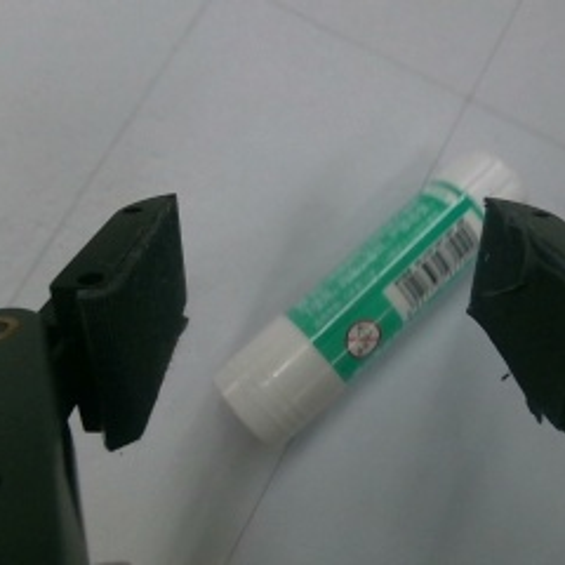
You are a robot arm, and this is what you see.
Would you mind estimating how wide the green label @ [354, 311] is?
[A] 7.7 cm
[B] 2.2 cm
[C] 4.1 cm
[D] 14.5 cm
[B] 2.2 cm
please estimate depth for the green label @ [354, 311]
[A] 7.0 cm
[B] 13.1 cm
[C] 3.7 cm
[B] 13.1 cm
